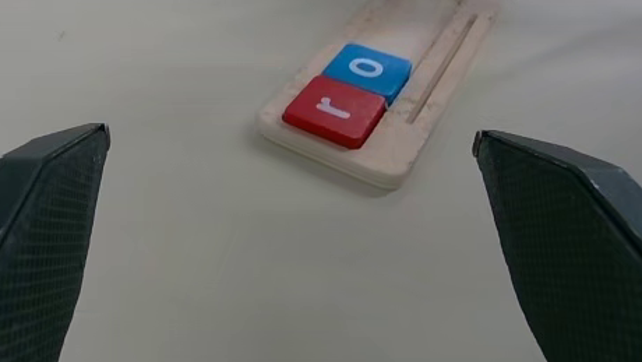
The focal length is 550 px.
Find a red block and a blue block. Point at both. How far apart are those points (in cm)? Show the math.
Red block: at (332, 109), depth ≈ 20.1 cm
Blue block: at (363, 67), depth ≈ 22.7 cm
Offset across the image ≈ 2.4 cm
Depth offset = 22.7 - 20.1 = 2.6 cm
Total distance = √(offset across the image² + depth offset²) = √(2.4² + 2.6²) = 3.5 cm
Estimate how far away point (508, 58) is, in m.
0.261
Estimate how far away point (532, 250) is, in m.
0.082
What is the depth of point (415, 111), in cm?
21.0
